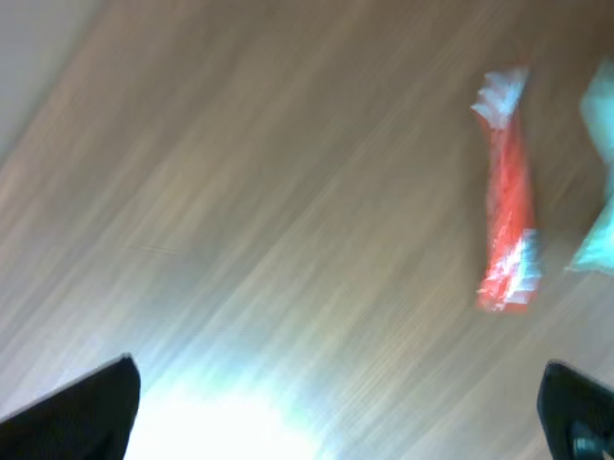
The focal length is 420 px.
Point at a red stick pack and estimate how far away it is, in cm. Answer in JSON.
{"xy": [509, 283], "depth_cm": 27.0}
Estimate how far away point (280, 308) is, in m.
0.314
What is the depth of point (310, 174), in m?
0.315
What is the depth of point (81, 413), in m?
0.074
